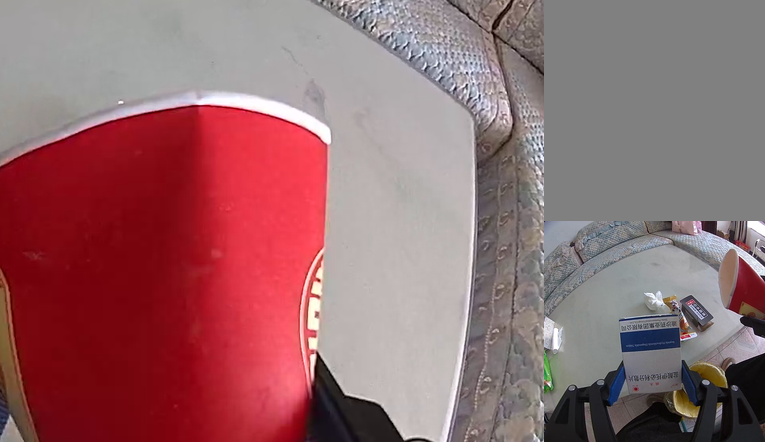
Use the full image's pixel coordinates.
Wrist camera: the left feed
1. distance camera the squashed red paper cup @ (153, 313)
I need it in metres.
0.083
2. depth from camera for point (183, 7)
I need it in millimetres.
526
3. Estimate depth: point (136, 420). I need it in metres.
0.080
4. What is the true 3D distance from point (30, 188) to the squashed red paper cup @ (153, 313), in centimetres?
3.5
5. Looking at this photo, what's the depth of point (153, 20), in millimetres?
487
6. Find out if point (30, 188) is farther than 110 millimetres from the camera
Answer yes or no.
no
